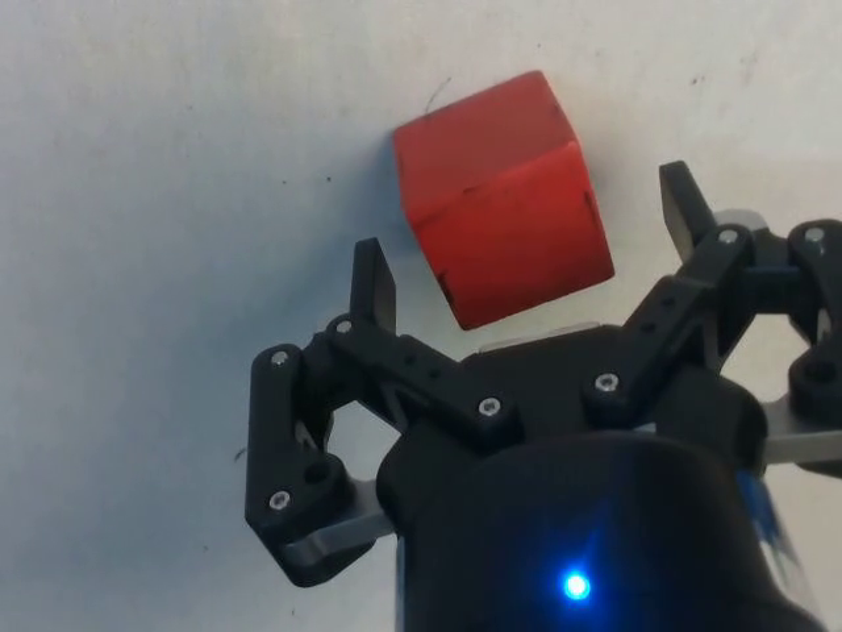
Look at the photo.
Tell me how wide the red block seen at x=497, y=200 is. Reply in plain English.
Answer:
48 mm
